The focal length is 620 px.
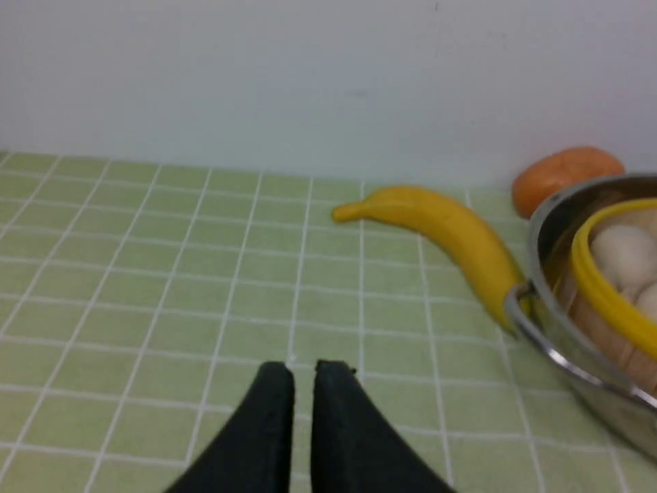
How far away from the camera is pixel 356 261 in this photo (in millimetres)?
466

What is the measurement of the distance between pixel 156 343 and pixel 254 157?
0.219 m

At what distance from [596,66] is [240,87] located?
276 millimetres

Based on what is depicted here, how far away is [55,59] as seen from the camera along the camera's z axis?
0.491 m

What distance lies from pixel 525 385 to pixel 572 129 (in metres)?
0.242

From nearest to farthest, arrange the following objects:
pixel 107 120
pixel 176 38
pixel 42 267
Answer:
pixel 42 267
pixel 176 38
pixel 107 120

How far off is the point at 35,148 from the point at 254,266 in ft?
0.822

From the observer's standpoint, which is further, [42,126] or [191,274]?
[42,126]

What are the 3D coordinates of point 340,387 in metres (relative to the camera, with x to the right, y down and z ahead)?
(0.002, 0.023, 0.103)

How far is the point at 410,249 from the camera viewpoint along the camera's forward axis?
48.1 cm

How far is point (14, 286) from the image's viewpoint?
1.360 feet

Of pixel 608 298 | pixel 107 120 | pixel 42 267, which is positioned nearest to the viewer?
pixel 608 298

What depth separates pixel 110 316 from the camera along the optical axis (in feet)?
1.313

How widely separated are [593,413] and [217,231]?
11.31 inches

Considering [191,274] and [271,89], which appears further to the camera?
[271,89]

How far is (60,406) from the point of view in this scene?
34.2cm

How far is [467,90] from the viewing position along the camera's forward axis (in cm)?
50.3

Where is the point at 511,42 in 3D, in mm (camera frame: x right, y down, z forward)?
(137, -153, 477)

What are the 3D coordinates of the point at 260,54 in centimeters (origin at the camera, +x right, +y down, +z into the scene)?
(-5.4, -15.1, 48.5)

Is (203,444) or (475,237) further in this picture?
(475,237)

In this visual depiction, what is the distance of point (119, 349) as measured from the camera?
14.91 inches

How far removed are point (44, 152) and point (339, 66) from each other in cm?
27.7

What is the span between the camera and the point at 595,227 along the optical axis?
1.296ft
